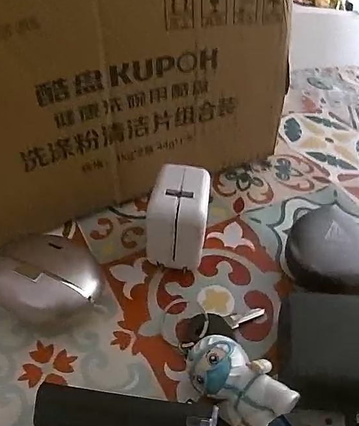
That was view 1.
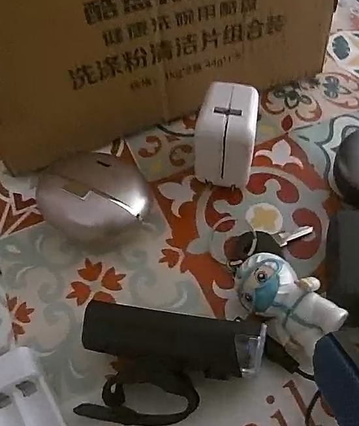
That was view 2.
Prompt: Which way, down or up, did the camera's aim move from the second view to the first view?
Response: up

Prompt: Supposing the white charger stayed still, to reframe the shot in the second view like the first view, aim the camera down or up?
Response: up

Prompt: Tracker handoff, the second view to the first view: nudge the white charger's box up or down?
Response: down

